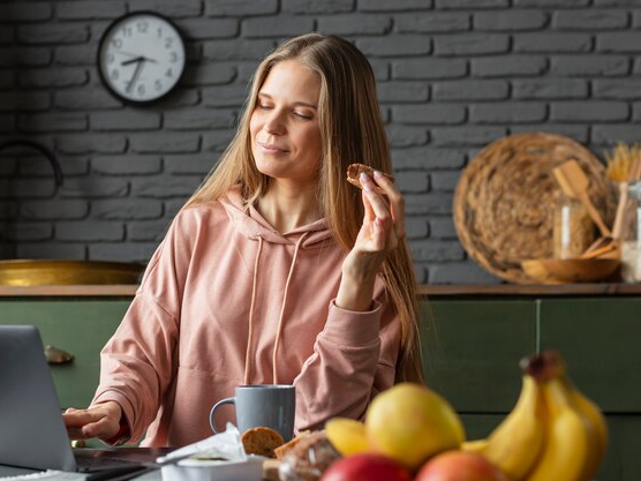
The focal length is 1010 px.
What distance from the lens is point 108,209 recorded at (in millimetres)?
3043

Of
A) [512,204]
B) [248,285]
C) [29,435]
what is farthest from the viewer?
[512,204]

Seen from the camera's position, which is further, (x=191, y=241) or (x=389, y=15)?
(x=389, y=15)

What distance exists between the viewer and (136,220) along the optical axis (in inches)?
119

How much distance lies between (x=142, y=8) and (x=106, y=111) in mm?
331

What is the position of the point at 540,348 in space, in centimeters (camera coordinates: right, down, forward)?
(51, 25, 236)

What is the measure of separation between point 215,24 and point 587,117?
113 cm

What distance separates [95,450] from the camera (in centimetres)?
128

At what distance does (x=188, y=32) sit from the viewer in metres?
3.03

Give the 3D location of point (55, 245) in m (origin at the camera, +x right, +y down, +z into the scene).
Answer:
(-0.81, 0.01, 3.06)

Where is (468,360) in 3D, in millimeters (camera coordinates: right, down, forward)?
(350, 283, 2378)

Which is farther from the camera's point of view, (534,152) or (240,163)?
(534,152)

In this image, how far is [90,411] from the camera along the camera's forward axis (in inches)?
53.8

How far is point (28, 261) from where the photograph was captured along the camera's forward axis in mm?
2490

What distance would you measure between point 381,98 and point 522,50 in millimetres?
435

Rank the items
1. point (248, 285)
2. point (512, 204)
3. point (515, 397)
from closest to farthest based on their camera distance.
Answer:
point (248, 285) → point (515, 397) → point (512, 204)

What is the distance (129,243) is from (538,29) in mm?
1368

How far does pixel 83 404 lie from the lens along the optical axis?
2.45 metres

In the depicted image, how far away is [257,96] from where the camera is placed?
5.89ft

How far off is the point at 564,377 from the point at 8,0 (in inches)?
108

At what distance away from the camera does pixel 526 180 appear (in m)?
2.79

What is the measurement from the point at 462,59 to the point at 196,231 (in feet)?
4.57

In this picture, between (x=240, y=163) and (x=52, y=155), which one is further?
(x=52, y=155)
